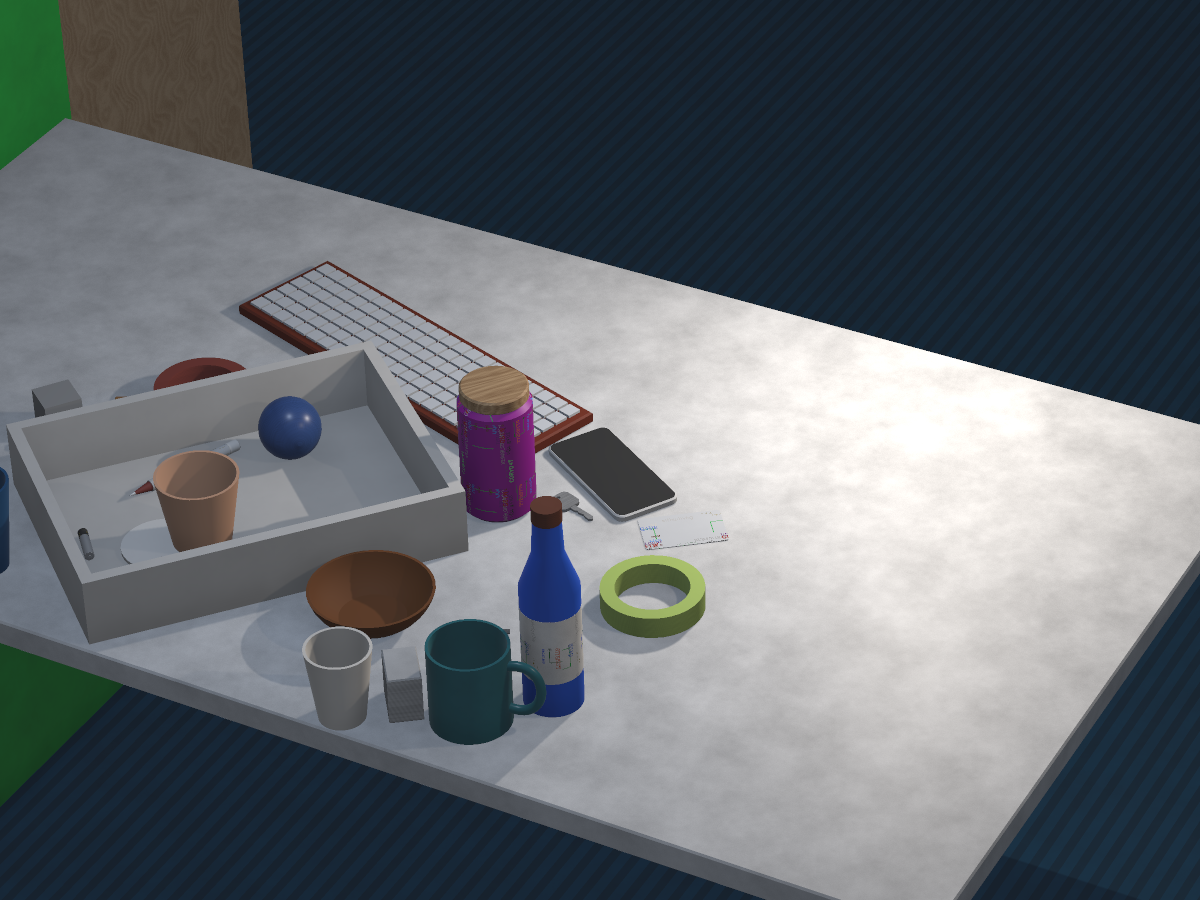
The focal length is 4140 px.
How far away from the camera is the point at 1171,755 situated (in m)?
5.261

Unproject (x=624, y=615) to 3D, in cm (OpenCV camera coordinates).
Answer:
(2.4, 16.3, 408.5)

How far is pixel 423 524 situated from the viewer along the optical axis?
4179 millimetres

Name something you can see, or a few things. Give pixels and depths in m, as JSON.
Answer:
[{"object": "cup", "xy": [198, 497], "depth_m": 4.243}, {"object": "battery", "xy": [86, 544], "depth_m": 4.221}]

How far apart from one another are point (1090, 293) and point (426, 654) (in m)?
2.429

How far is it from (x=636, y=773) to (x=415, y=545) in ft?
1.336

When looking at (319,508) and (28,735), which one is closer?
(319,508)

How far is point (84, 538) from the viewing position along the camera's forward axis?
423.0cm

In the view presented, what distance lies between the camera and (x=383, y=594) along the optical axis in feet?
13.628

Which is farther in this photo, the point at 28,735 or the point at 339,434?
the point at 28,735

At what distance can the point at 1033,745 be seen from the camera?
393.9 cm

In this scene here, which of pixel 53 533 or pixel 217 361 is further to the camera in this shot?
pixel 217 361

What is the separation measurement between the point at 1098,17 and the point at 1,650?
8.208ft

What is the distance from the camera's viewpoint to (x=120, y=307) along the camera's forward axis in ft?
15.126

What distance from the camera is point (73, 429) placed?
14.147 feet

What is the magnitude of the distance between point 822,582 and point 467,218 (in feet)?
7.557

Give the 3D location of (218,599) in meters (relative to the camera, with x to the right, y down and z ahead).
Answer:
(-0.381, 0.149, 4.134)

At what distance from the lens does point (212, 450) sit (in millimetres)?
4350
